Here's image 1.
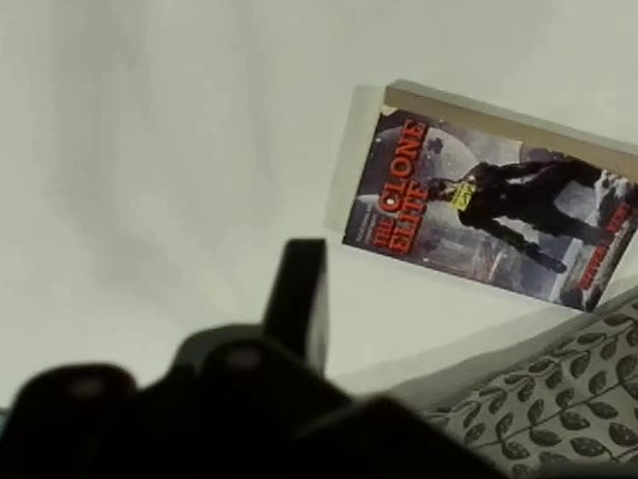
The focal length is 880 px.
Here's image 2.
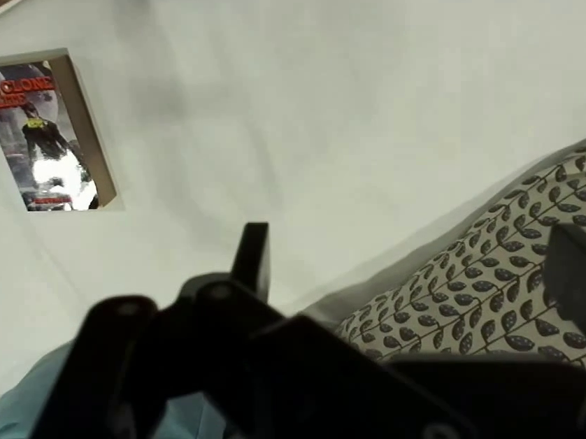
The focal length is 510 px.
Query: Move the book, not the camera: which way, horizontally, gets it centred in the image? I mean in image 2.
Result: right
